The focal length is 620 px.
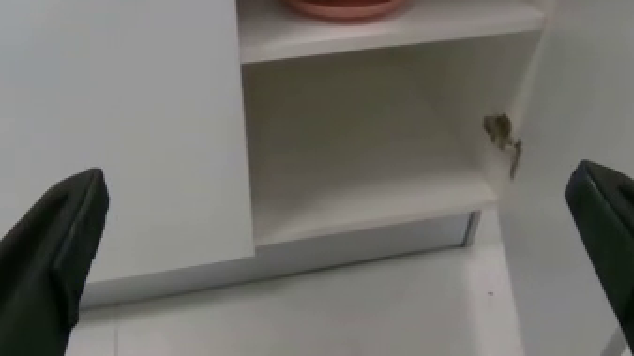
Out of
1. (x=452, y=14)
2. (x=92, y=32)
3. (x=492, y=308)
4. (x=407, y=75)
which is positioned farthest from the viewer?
(x=407, y=75)

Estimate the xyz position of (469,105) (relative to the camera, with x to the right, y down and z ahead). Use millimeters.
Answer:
(228, -106, 937)

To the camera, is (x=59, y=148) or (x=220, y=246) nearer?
(x=59, y=148)

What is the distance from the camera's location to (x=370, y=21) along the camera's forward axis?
724mm

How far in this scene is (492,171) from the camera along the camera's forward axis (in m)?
0.90

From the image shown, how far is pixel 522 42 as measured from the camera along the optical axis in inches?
31.17

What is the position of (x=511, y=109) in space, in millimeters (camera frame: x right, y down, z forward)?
(258, -89, 833)

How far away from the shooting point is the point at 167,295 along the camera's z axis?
87.9 centimetres

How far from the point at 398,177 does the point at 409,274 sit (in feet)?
0.49

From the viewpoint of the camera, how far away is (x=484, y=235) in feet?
3.20

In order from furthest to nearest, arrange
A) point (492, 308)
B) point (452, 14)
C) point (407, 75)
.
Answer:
point (407, 75) → point (492, 308) → point (452, 14)

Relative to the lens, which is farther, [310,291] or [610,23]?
[310,291]

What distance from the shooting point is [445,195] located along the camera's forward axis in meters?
0.90

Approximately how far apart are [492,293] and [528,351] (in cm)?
10.2

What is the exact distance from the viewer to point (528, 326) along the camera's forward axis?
858mm

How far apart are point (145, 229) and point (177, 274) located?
0.433 feet

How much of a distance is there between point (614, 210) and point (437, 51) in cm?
93.8

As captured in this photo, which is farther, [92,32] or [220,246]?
[220,246]

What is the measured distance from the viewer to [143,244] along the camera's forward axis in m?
0.76

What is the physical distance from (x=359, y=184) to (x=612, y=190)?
0.80 meters

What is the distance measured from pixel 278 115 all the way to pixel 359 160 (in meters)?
0.17

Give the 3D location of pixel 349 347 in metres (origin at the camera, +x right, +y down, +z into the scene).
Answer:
(0.044, 0.234, 0.826)

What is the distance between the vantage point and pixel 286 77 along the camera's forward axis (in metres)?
1.10
